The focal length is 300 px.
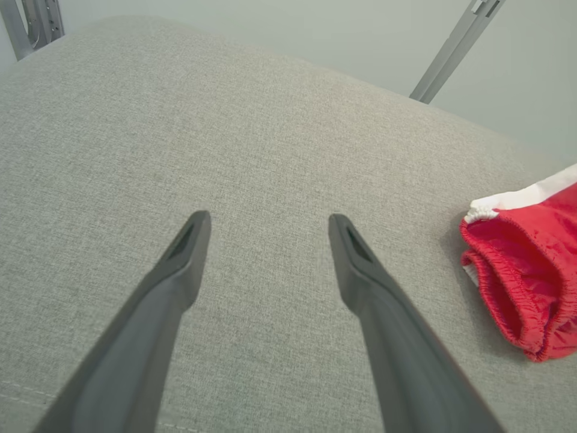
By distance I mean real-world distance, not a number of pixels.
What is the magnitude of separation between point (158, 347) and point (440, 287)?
229 millimetres

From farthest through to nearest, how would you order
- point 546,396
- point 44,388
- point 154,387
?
point 546,396 → point 44,388 → point 154,387

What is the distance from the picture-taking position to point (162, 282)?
2.88 inches

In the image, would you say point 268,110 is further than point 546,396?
Yes

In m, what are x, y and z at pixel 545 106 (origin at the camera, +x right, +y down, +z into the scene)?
(0.613, -0.264, 0.722)

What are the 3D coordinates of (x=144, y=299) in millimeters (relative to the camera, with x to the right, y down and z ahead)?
(-35, 20, 68)

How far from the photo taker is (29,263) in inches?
6.23

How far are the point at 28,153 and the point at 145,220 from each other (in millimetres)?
108

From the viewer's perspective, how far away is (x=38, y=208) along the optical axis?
0.575ft

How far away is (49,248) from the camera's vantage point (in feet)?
0.544

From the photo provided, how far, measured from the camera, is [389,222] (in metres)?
0.260

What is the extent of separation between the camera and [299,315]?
0.195 metres

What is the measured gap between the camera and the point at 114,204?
19.2 centimetres

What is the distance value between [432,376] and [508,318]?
8.17 inches

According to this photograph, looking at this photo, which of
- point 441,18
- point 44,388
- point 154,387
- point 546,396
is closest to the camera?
point 154,387

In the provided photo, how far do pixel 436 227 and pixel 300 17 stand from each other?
54.7 cm

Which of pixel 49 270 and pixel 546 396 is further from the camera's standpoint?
pixel 546 396

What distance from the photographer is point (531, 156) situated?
44.5 cm

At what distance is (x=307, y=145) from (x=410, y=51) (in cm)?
53.3

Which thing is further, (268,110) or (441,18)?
(441,18)

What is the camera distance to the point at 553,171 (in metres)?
0.436

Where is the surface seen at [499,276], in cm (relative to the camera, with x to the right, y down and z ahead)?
(15.3, 4.4, 22.5)

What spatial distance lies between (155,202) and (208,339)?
10.1 cm
